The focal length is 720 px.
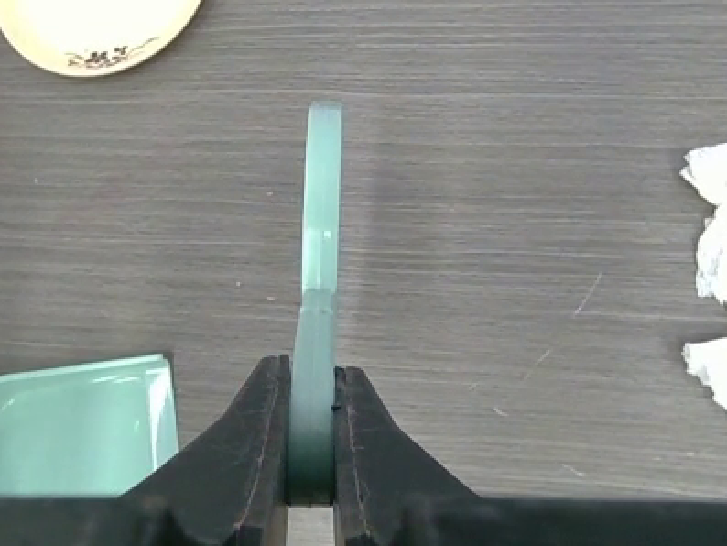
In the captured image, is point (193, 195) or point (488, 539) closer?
point (488, 539)

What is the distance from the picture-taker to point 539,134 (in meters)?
0.420

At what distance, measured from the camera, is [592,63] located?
0.425m

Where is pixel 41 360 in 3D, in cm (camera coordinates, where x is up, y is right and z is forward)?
(-5.3, -19.5, 42.2)

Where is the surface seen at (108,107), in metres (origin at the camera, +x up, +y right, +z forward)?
(0.106, -0.163, 0.452)

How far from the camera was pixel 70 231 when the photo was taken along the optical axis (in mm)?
437

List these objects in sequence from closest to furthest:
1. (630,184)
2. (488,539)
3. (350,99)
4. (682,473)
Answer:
(488,539), (682,473), (630,184), (350,99)

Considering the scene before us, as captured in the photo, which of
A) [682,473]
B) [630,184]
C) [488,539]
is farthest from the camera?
[630,184]

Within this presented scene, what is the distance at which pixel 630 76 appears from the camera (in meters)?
0.422

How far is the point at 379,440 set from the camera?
0.097 meters

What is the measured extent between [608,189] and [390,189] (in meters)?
0.122

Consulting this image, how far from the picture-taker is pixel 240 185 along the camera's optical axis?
1.417 feet

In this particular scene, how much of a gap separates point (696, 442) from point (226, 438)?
1.134 feet

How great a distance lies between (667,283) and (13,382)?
36.9 centimetres

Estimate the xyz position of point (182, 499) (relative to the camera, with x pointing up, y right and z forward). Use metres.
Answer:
(-0.024, -0.020, 0.076)

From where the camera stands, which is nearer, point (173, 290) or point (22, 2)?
point (173, 290)

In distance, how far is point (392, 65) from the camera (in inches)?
17.24

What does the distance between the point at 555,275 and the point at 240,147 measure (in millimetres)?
200

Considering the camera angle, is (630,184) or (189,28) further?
(189,28)

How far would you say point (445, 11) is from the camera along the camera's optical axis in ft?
1.448

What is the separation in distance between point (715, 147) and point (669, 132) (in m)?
0.028

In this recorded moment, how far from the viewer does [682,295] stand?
393 millimetres

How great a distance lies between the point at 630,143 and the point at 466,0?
0.131m
